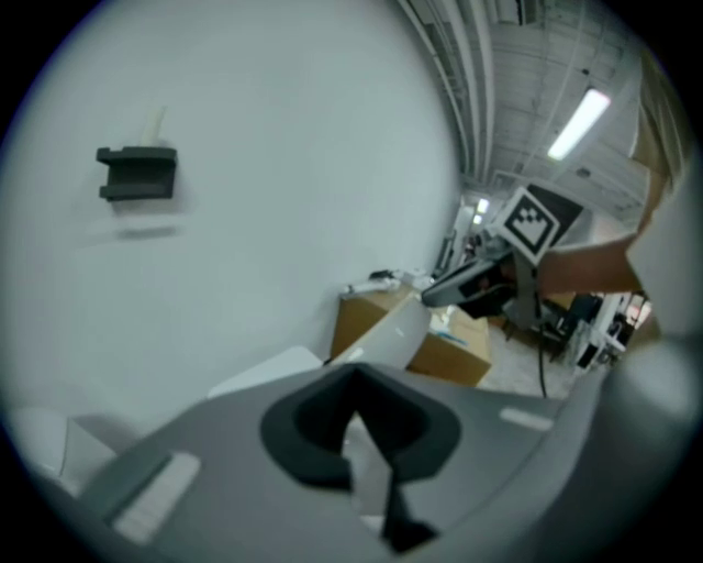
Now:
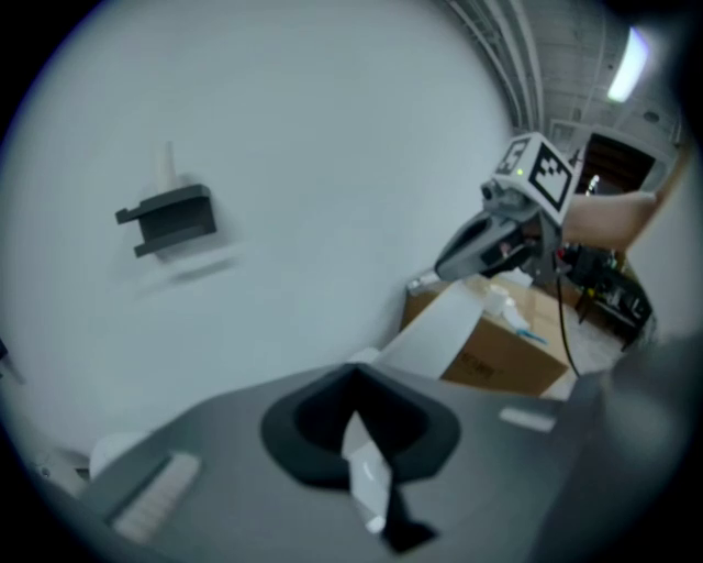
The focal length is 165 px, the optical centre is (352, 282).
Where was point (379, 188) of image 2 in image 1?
[324, 196]
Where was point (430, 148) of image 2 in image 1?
[376, 173]
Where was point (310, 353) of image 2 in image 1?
[238, 345]
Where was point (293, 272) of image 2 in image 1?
[232, 253]
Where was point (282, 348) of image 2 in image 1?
[210, 332]
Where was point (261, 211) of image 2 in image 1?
[216, 190]
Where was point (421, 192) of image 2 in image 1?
[362, 209]
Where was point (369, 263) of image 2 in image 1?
[306, 261]
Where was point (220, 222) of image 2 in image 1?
[177, 190]
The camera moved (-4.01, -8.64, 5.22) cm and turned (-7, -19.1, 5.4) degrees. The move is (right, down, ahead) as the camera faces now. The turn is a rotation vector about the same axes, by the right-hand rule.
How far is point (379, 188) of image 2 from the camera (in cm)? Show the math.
In image 1: (324, 196)
Lens distortion: too large to triangulate
Estimated depth: about 50.5 cm
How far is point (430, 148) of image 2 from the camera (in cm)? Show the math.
In image 1: (376, 173)
Lens distortion: too large to triangulate
Estimated depth: about 56.4 cm
